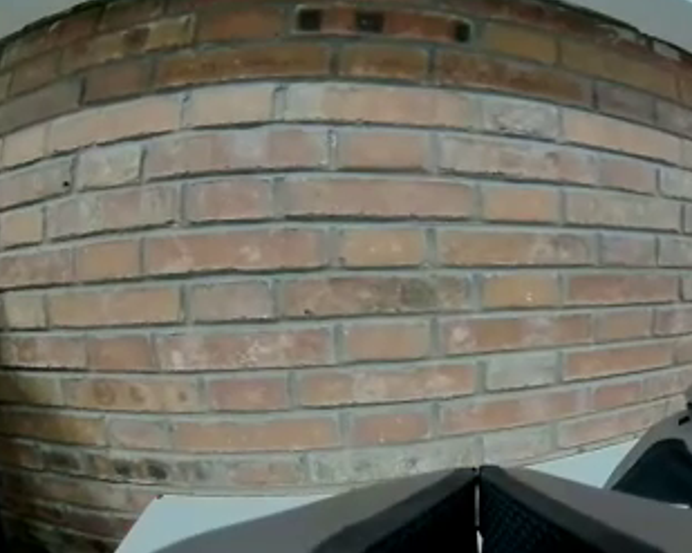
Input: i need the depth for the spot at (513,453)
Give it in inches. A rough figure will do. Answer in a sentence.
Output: The depth is 16 inches.
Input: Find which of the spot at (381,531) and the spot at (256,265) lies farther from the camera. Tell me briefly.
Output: Looks like the spot at (256,265).
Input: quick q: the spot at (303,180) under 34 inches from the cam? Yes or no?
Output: yes
